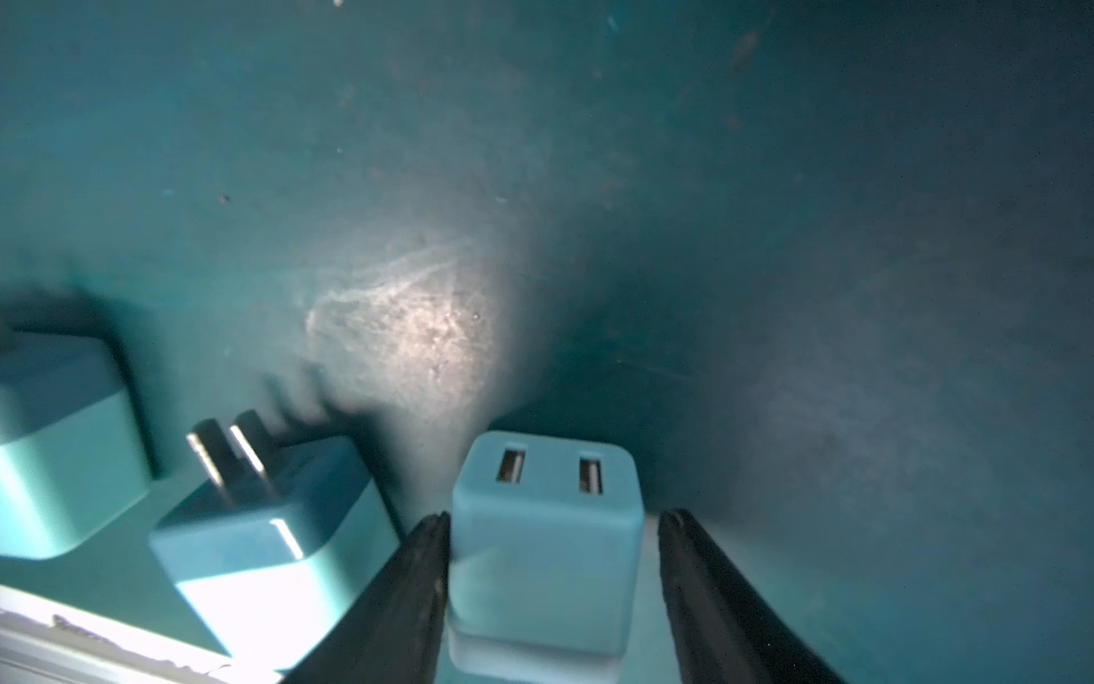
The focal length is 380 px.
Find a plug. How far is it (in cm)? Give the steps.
Location: (548, 516)
Opposite edges: (451, 549), (636, 570)
Span in pixels = sqrt((636 - 451)**2 + (570 - 549)**2) = 186 px
Physical span ~ 3.9 cm
Distance from the camera = focal length * physical span / span in pixels = 380 * 3.9 / 186 = 8.0 cm
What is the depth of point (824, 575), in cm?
10.8
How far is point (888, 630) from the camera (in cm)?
11.2
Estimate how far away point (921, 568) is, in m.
0.105
